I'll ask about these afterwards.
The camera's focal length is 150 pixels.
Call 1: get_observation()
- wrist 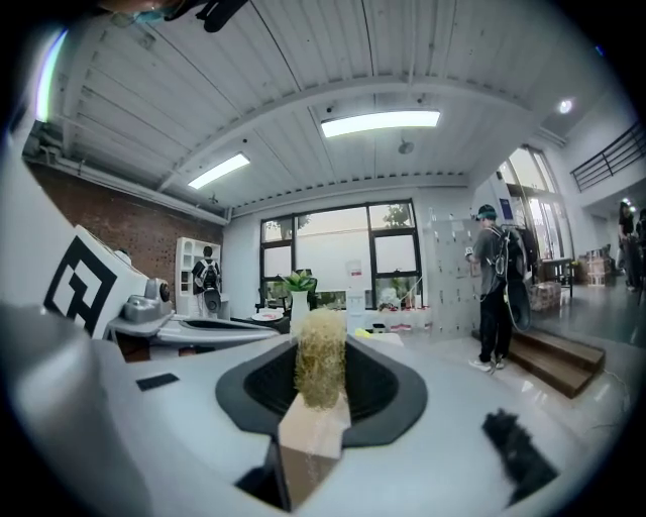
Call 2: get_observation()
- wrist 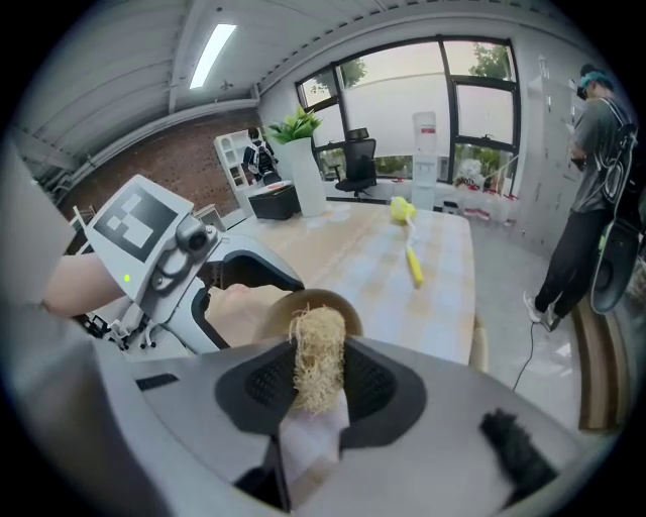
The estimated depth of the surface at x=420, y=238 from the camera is 0.28 m.
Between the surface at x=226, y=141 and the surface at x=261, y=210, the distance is 3.19 m.
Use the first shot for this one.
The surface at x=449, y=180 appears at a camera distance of 2.34 m.
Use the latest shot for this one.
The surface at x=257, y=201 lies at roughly 0.54 m from the camera.
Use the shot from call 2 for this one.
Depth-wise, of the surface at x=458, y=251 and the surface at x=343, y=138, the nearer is the surface at x=458, y=251.
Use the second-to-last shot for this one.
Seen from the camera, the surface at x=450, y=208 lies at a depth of 2.43 m.
